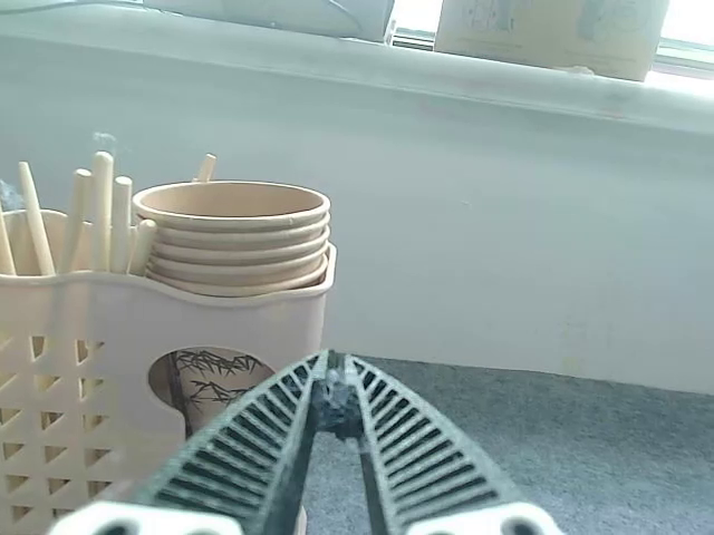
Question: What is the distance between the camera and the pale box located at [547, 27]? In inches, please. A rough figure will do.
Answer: 16 inches

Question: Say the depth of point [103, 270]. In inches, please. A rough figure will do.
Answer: 7 inches

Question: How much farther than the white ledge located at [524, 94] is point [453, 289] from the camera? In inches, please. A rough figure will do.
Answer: 3 inches

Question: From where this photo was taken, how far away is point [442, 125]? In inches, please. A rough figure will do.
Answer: 17 inches

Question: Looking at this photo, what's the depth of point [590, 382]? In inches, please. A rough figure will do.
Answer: 19 inches

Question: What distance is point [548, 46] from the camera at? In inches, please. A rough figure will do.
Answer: 16 inches

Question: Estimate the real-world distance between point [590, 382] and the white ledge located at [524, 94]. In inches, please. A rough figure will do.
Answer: 11 inches

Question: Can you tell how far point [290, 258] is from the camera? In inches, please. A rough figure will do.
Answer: 7 inches

